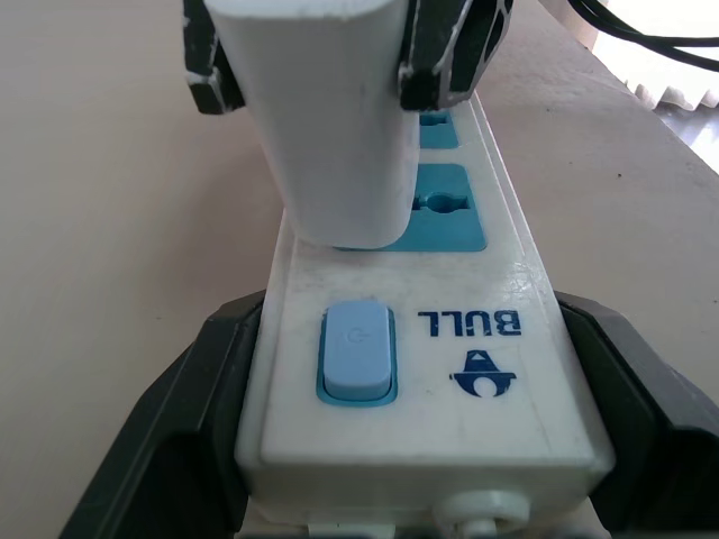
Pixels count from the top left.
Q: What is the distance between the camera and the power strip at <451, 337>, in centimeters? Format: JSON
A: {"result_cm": 7.6}
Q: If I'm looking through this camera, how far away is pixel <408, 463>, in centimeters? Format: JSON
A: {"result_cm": 6.5}
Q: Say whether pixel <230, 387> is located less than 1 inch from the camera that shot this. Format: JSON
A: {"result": false}
